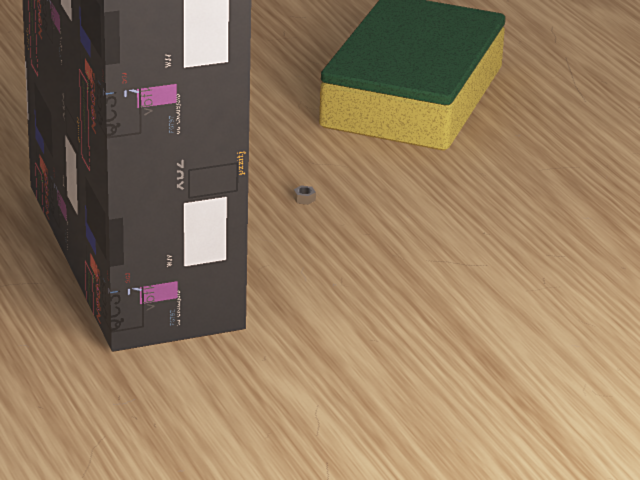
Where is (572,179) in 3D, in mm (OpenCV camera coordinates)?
(127, -30, 1070)

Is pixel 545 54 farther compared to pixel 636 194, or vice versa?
pixel 545 54

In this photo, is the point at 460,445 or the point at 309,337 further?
the point at 309,337

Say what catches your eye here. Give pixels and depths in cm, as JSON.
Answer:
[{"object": "nut", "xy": [304, 195], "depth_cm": 103.7}]

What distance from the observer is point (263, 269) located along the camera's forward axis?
3.237 ft

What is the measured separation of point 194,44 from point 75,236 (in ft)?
0.454

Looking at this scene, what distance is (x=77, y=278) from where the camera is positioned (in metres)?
0.970

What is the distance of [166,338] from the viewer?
36.59 inches

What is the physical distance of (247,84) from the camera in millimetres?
880

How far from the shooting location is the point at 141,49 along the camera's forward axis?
2.803ft

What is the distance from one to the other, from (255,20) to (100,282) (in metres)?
0.335

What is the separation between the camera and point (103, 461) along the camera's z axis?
33.71 inches

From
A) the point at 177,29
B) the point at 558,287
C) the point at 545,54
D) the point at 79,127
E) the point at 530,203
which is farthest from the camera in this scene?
the point at 545,54

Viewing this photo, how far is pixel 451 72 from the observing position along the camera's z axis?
1097 mm

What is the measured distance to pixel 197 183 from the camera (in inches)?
35.24

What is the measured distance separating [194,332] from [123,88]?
0.127 metres

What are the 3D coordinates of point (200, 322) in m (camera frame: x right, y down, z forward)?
(-0.052, 0.036, 0.931)

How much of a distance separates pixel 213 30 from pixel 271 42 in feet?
1.102
